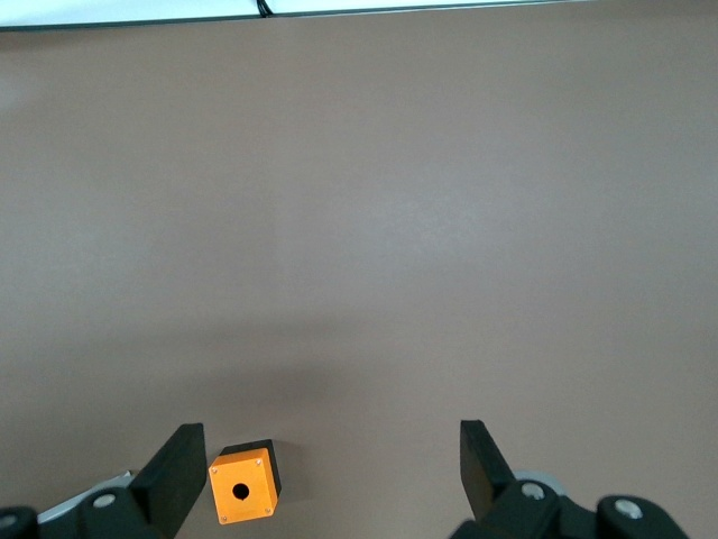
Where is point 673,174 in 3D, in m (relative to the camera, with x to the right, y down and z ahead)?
(0.439, -0.136, 0.605)

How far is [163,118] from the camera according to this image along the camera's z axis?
0.611m

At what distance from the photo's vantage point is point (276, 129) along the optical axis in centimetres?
61.0

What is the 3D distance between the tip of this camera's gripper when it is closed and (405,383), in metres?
0.470

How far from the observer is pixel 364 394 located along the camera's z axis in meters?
0.619

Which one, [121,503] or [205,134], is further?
[205,134]

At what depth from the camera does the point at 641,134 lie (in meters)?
0.604

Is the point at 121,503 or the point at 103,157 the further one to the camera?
the point at 103,157

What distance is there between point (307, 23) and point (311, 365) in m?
0.483

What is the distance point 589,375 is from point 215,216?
1.892 ft

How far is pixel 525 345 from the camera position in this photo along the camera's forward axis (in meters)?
0.613

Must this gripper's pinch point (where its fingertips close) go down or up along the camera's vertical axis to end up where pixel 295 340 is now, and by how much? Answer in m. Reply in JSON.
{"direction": "down", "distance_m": 0.039}

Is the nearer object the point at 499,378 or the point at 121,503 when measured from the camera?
the point at 121,503

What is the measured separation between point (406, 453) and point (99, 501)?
57.1 cm

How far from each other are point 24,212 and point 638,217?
0.875 metres

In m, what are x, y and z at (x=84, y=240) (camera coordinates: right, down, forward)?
(-0.397, -0.044, 0.617)

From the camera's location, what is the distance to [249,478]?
0.563 metres

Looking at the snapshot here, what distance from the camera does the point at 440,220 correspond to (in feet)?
2.003

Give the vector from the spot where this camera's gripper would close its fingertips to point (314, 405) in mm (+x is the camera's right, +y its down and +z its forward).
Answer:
(-56, 133, 456)

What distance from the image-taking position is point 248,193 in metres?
0.613

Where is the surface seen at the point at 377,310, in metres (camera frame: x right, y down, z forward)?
(0.022, 0.055, 0.615)

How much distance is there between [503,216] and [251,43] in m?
0.429

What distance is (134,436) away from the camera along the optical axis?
2.046 feet

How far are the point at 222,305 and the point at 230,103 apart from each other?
0.286 meters

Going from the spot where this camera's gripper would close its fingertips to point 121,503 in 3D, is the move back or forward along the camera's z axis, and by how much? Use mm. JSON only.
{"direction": "back", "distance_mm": 62}
